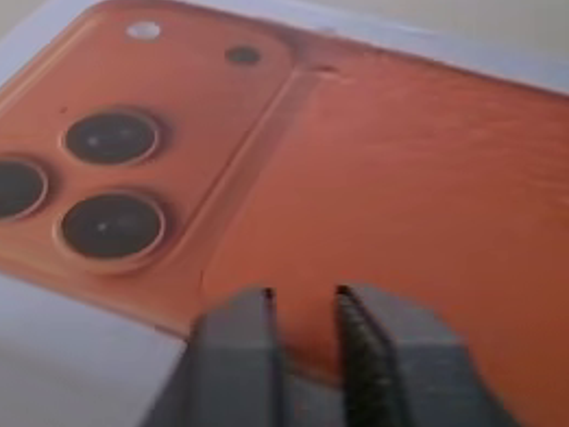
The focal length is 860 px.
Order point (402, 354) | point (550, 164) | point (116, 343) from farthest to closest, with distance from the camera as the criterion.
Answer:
point (550, 164) > point (116, 343) > point (402, 354)

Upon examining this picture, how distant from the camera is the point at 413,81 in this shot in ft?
0.495

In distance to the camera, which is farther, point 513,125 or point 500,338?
point 513,125

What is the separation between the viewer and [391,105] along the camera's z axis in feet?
0.475

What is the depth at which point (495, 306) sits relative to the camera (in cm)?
11.2

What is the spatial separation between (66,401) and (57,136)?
4.6cm

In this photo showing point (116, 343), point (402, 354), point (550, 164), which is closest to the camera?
point (402, 354)

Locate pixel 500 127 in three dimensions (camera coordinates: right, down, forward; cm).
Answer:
(3.5, -1.4, 14.3)

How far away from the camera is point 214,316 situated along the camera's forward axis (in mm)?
93

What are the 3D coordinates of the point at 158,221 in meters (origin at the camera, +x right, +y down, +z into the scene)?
(-0.018, 0.001, 0.121)

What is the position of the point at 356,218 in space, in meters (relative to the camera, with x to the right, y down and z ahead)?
(0.010, 0.001, 0.124)

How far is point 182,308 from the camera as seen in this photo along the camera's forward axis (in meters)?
0.109

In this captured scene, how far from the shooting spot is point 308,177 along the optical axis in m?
0.130

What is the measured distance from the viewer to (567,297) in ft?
0.377

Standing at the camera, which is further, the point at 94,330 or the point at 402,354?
the point at 94,330

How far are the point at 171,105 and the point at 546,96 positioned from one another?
0.064 meters

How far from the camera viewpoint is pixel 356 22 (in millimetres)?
163

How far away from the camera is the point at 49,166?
128mm

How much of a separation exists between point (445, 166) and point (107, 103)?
0.180 ft

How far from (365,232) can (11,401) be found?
0.175 ft

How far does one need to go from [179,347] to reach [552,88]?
0.280ft

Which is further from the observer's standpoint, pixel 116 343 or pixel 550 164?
pixel 550 164
